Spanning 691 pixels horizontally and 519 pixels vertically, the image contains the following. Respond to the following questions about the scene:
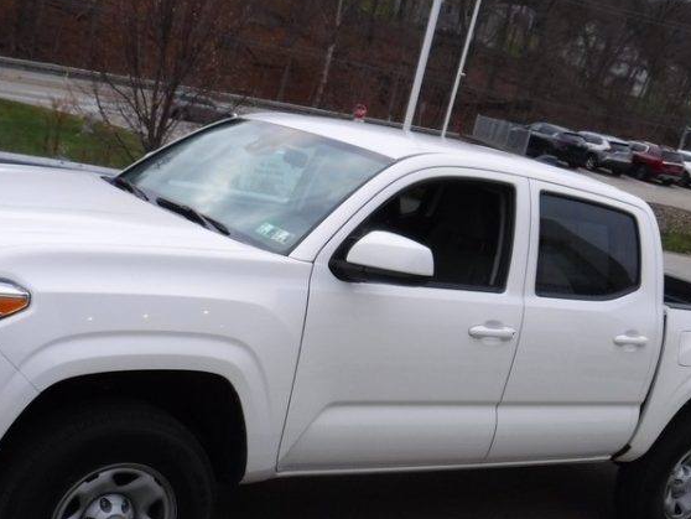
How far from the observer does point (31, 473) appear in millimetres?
3272

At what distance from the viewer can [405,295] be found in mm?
4076

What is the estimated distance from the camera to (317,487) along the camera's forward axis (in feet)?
18.0

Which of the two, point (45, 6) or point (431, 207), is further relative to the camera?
point (45, 6)

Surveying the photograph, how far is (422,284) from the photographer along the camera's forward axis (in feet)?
13.6

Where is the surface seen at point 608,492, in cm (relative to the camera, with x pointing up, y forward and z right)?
(-148, 645, 167)

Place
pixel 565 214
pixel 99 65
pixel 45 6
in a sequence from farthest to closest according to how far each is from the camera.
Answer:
pixel 45 6
pixel 99 65
pixel 565 214

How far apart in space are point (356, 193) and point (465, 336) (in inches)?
29.9

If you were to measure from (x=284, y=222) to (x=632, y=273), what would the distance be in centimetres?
190

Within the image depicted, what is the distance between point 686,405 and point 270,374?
9.11ft

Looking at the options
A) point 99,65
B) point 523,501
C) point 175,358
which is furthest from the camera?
point 99,65

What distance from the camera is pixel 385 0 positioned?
76.3m

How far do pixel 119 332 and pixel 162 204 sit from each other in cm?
114

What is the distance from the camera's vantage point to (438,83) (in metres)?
73.9

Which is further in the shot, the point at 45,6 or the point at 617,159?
the point at 45,6

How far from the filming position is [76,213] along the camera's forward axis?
3.81m

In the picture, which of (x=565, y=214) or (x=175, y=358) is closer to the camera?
(x=175, y=358)

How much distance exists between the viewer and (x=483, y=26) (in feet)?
264

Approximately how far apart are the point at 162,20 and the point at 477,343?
890 cm

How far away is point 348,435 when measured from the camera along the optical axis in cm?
405

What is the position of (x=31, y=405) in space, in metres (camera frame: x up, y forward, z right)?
(-0.50, 3.41, -1.08)

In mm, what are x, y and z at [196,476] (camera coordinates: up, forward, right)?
(-784, 3609, -539)

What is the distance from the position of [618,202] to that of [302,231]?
6.14ft
